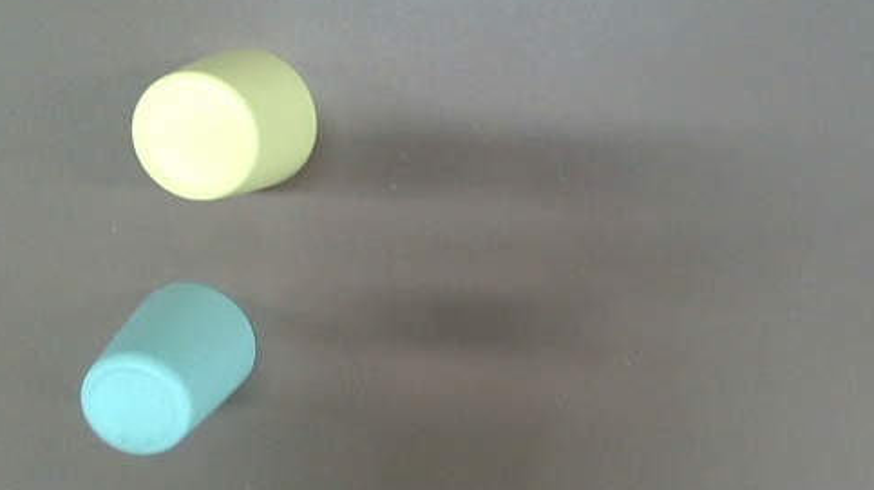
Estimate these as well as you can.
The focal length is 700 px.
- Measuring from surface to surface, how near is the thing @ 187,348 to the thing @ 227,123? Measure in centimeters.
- 7.8 cm.
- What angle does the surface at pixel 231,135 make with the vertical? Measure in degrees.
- 86°.
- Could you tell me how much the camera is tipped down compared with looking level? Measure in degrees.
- 74°.
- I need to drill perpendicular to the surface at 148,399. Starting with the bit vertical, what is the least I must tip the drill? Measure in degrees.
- 2°.
